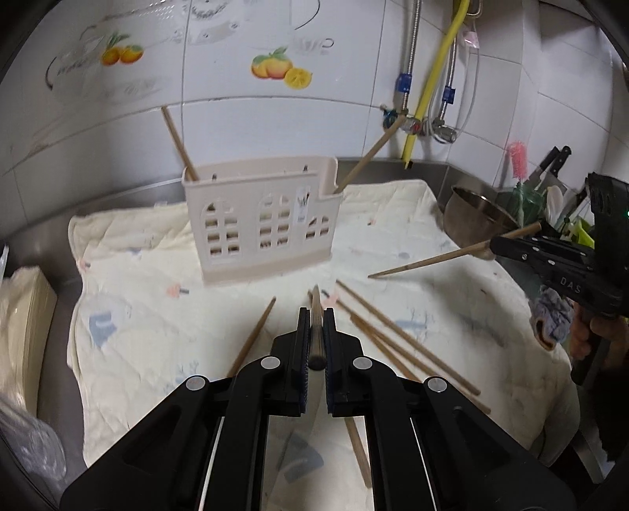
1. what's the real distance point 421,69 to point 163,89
486 millimeters
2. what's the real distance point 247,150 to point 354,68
237 millimeters
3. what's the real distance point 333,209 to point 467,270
276 millimeters
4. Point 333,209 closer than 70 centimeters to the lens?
yes
